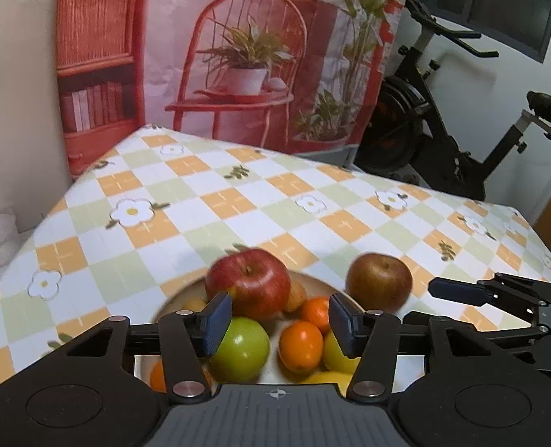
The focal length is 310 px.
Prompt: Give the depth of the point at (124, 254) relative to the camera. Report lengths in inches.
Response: 11.4in.

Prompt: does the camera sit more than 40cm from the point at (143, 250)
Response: no

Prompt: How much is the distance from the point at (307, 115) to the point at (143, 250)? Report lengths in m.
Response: It's about 0.931m.

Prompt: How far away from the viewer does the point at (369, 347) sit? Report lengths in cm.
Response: 7.8cm from the camera.

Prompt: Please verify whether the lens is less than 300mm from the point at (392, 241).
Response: no

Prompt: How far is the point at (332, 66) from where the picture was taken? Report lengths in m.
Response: Estimated at 1.003m.

